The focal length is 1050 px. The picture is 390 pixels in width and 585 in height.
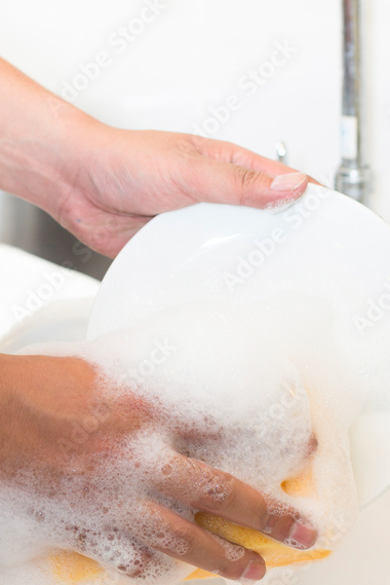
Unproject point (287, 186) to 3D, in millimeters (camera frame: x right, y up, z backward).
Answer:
(60, 69, -683)

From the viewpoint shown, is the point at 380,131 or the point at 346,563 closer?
the point at 346,563

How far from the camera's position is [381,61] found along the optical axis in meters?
0.97

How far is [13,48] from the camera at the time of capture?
4.80 feet

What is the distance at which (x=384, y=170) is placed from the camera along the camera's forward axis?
1002 mm

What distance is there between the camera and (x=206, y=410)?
619mm

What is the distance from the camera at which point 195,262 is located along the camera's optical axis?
71cm

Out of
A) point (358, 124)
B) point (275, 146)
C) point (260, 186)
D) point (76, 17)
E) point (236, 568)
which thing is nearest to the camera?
point (236, 568)

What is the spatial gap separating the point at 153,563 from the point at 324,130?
60 cm

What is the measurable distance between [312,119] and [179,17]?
240 mm

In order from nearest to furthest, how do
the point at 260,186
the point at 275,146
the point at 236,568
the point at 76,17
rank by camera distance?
the point at 236,568, the point at 260,186, the point at 275,146, the point at 76,17

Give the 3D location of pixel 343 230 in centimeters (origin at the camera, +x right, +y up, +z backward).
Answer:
(10, 4, -68)

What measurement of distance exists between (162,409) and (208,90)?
2.21 feet

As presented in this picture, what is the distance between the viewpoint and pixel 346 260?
68 centimetres

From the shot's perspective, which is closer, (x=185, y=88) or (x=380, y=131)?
(x=380, y=131)

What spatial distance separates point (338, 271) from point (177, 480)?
0.62 ft

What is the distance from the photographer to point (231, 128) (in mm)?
1193

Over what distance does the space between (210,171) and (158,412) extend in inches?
7.9

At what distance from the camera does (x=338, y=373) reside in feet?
2.18

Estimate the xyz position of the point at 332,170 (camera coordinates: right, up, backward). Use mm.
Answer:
(141, 126, -1084)

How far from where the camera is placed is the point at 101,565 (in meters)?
0.59

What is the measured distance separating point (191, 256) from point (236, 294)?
48 millimetres
